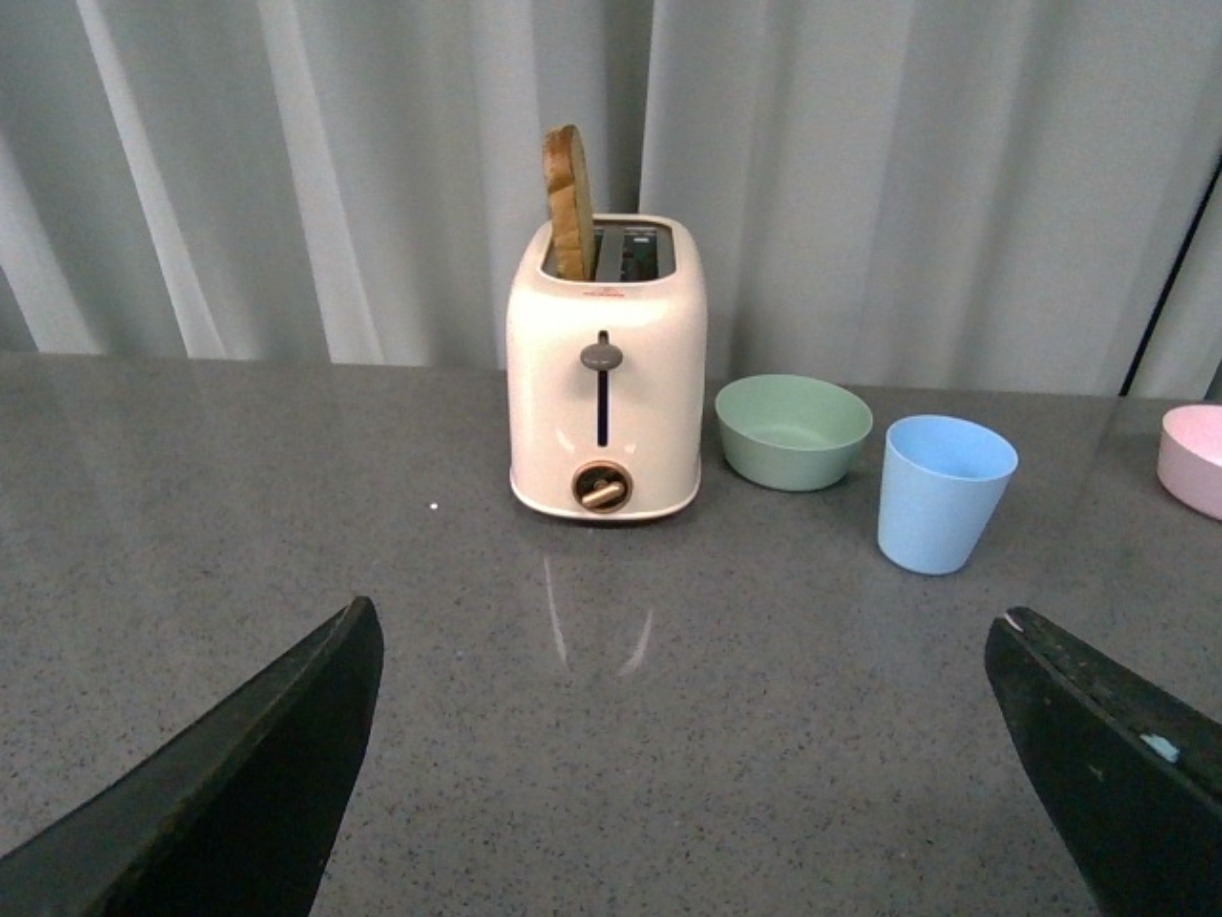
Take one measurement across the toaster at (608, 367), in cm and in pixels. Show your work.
Real size ≈ 12.3 cm
Edge pixels: (506, 367), (703, 367)
Apparent size = 703 - 506 = 197 px
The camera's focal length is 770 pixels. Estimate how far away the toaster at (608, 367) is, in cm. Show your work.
Distance from the camera = focal length · real size / apparent size = 770 · 12.3 / 197 = 48.1 cm
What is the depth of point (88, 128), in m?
0.666
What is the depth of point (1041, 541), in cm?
52.9
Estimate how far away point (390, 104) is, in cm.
63.4
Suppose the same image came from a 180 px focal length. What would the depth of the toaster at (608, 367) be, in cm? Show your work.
Distance from the camera = focal length · real size / apparent size = 180 · 12.3 / 197 = 11.2 cm
